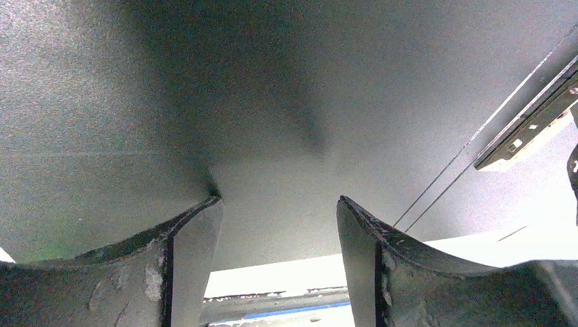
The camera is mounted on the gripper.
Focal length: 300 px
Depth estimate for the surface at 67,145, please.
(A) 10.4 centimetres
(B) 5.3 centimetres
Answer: (A)
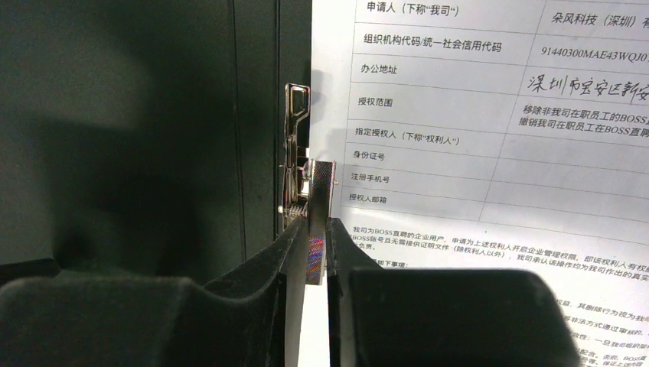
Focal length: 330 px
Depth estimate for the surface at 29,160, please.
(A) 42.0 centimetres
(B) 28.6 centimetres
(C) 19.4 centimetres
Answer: (C)
